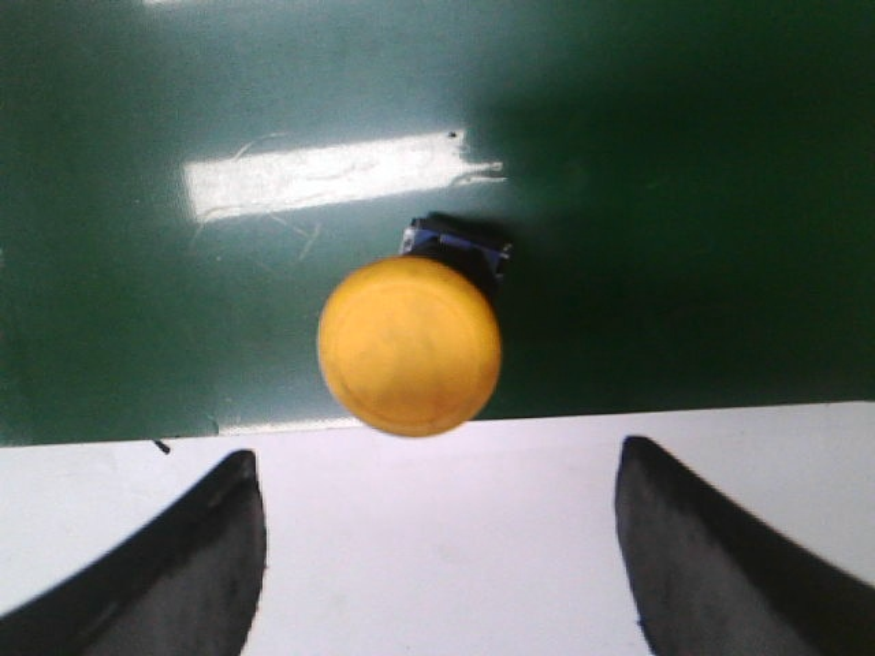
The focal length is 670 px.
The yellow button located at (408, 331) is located 0.039 metres from the end effector's fingertips.
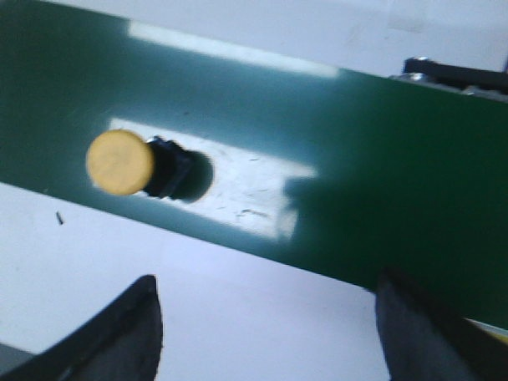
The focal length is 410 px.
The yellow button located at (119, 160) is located 0.148 metres from the end effector's fingertips.
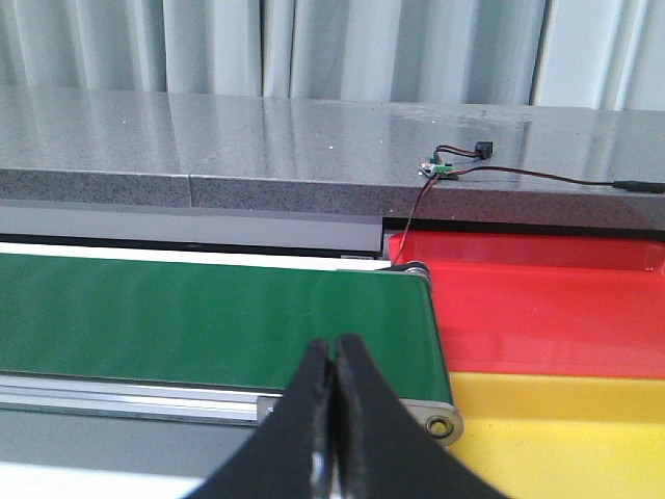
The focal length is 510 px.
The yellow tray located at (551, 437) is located 0.298 metres from the end effector's fingertips.
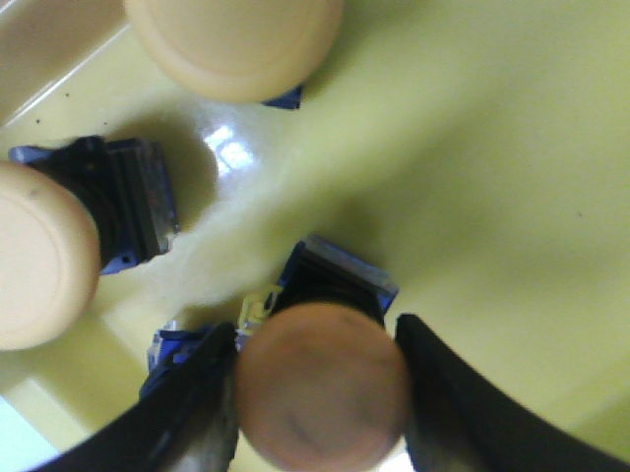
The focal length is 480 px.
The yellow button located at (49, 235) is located 0.065 metres from the end effector's fingertips.
